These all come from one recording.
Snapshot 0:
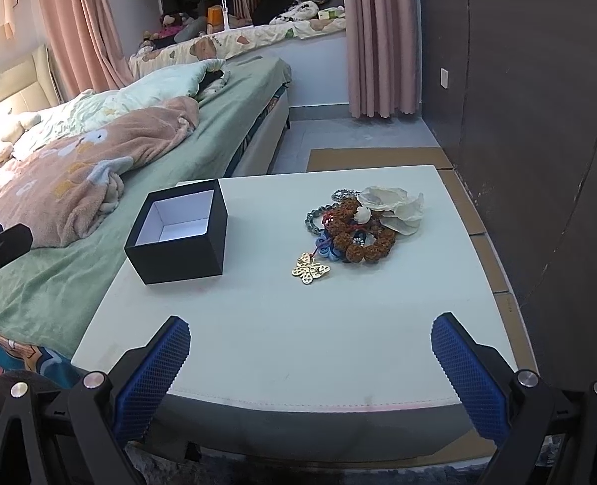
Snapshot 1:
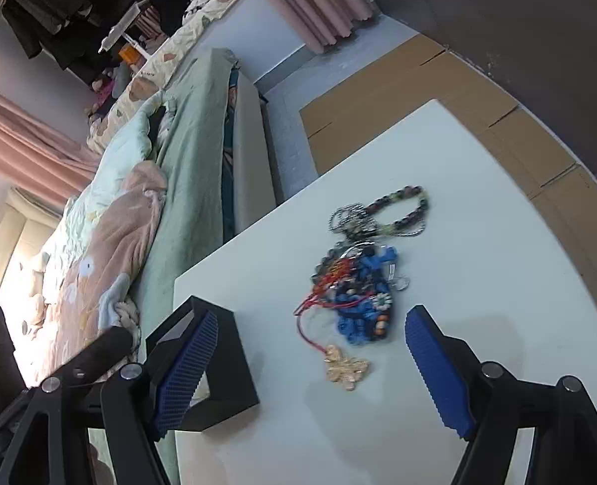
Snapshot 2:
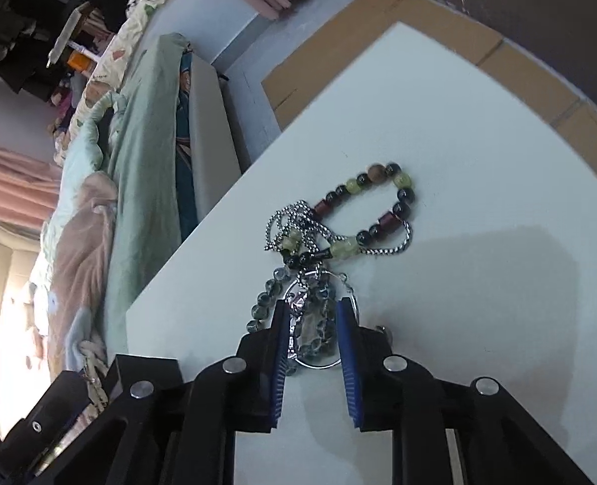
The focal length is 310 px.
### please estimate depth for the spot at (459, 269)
The depth is 11.7 centimeters.

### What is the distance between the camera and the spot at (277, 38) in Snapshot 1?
Close to 144.5 centimeters.

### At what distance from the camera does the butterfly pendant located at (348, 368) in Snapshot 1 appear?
Roughly 23.1 centimeters.

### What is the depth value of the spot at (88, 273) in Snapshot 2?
Approximately 49.0 centimeters.

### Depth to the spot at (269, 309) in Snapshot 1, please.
I'd say 31.5 centimeters.

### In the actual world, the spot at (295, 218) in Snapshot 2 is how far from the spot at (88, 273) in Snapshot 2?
Around 51.3 centimeters.

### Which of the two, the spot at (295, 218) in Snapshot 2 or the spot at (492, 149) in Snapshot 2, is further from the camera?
The spot at (295, 218) in Snapshot 2, I'd say.

